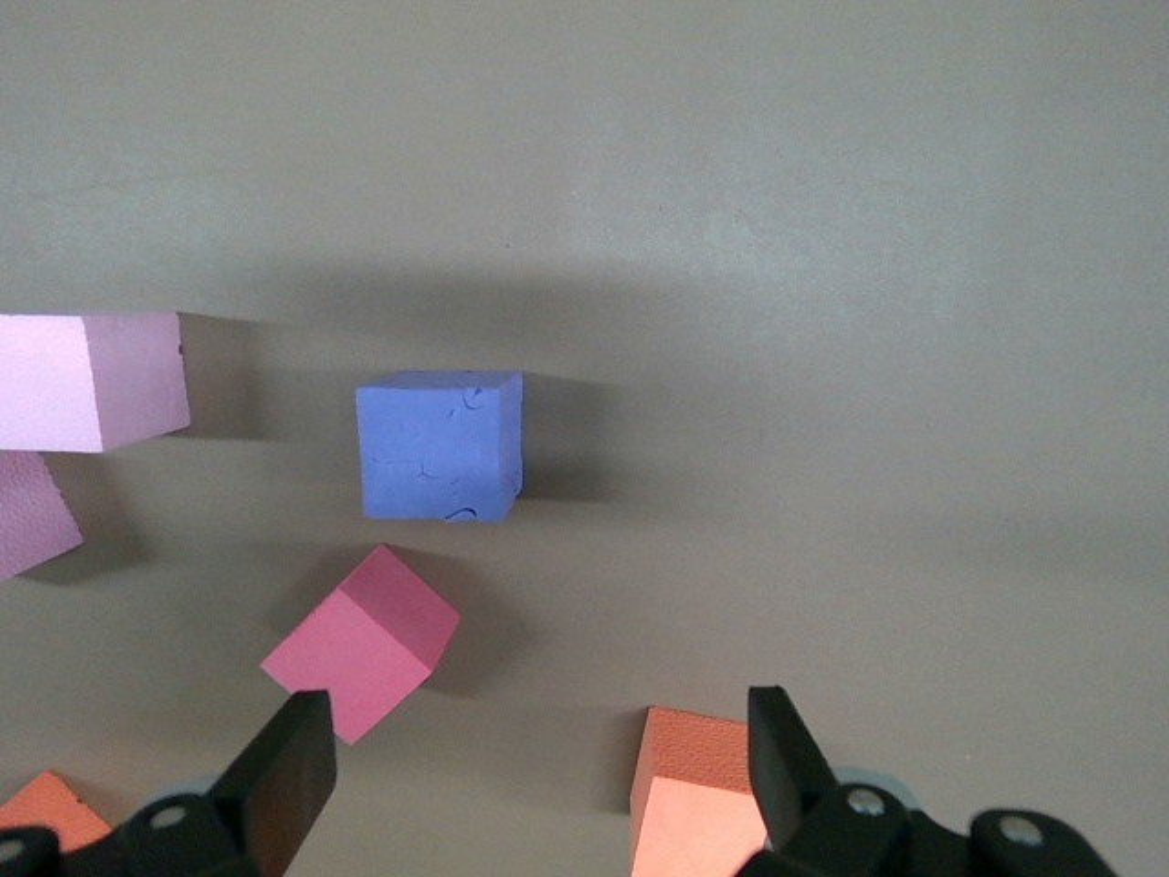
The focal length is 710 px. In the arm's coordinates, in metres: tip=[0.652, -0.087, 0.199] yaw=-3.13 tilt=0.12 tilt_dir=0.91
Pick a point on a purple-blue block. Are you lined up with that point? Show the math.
Purple-blue block: at (435, 430)
Where the gripper would land: (594, 474)
Gap right in the image ≈ -0.064 m
Gap up in the image ≈ 0.035 m
Image right, in the arm's axes = (cos(yaw), sin(yaw)) = (cos(-3.13), sin(-3.13)) = (-1.000, -0.012)
Image up, in the arm's axes = (-sin(yaw), cos(yaw)) = (0.012, -1.000)
Move = gap right × image right + gap up × image up = -0.064 × (-1.000, -0.012) + 0.035 × (0.012, -1.000) = (0.064, -0.034) m
Goal = tip + move = (0.652, -0.087) + (0.064, -0.034) = (0.716, -0.121) m
Length of the move = √(0.064² + (-0.034)²) = 0.072 m
Lined up (within 0.02 m)? 0.072 ≥ 0.02, so no
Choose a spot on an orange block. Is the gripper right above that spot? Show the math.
Orange block: at (691, 804)
Where the gripper would land: (594, 474)
Gap right in the image ≈ 0.049 m
Gap up in the image ≈ -0.148 m
Image right, in the arm's axes = (cos(yaw), sin(yaw)) = (cos(-3.13), sin(-3.13)) = (-1.000, -0.012)
Image up, in the arm's axes = (-sin(yaw), cos(yaw)) = (0.012, -1.000)
Move = gap right × image right + gap up × image up = 0.049 × (-1.000, -0.012) + (-0.148) × (0.012, -1.000) = (-0.051, 0.147) m
Goal = tip + move = (0.652, -0.087) + (-0.051, 0.147) = (0.601, 0.060) m
Length of the move = √((-0.051)² + 0.147²) = 0.156 m
Lined up (within 0.02 m)? 0.156 ≥ 0.02, so no
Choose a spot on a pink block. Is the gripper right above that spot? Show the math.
Pink block: at (375, 638)
Where the gripper would land: (594, 474)
Gap right in the image ≈ -0.098 m
Gap up in the image ≈ -0.064 m
Image right, in the arm's axes = (cos(yaw), sin(yaw)) = (cos(-3.13), sin(-3.13)) = (-1.000, -0.012)
Image up, in the arm's axes = (-sin(yaw), cos(yaw)) = (0.012, -1.000)
Move = gap right × image right + gap up × image up = -0.098 × (-1.000, -0.012) + (-0.064) × (0.012, -1.000) = (0.097, 0.065) m
Goal = tip + move = (0.652, -0.087) + (0.097, 0.065) = (0.749, -0.022) m
Length of the move = √(0.097² + 0.065²) = 0.117 m
Lined up (within 0.02 m)? 0.117 ≥ 0.02, so no
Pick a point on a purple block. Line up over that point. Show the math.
Purple block: at (39, 528)
Where the gripper would land: (594, 474)
Gap right in the image ≈ -0.286 m
Gap up in the image ≈ -0.025 m
Image right, in the arm's axes = (cos(yaw), sin(yaw)) = (cos(-3.13), sin(-3.13)) = (-1.000, -0.012)
Image up, in the arm's axes = (-sin(yaw), cos(yaw)) = (0.012, -1.000)
Move = gap right × image right + gap up × image up = -0.286 × (-1.000, -0.012) + (-0.025) × (0.012, -1.000) = (0.286, 0.028) m
Goal = tip + move = (0.652, -0.087) + (0.286, 0.028) = (0.938, -0.059) m
Length of the move = √(0.286² + 0.028²) = 0.287 m
Lined up before the move (within 0.02 m)? 0.287 ≥ 0.02, so no
